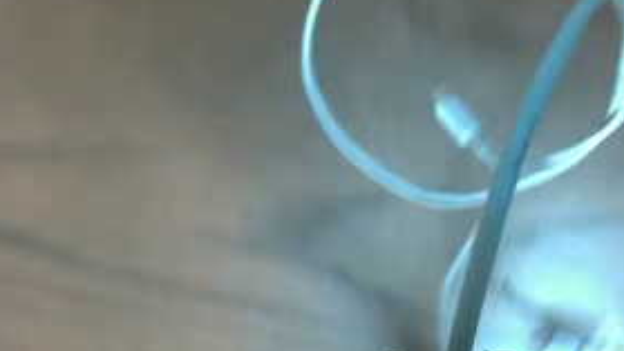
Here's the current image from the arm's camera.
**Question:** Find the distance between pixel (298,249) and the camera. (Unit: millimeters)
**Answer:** 352 millimeters

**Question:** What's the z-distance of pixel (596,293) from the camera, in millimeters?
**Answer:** 317 millimeters

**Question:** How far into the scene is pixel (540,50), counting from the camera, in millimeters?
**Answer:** 289 millimeters

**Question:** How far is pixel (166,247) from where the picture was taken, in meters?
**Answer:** 0.371 meters

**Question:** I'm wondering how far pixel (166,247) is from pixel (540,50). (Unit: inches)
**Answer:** 7.9 inches

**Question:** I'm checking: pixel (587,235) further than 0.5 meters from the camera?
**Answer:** no

